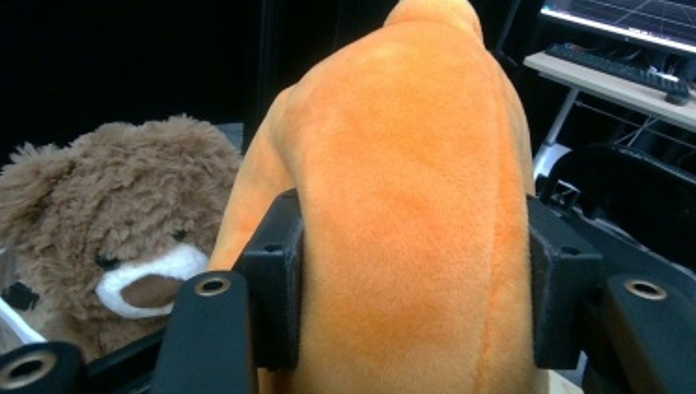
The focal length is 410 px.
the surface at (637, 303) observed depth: 6.2 cm.
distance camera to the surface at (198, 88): 154.9 cm.
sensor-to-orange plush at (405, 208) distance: 7.9 cm.
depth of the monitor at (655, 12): 129.5 cm.
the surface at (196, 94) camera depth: 155.4 cm.
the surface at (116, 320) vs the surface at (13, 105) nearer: The surface at (116, 320).
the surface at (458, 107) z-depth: 8.6 cm.
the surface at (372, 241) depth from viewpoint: 7.7 cm.
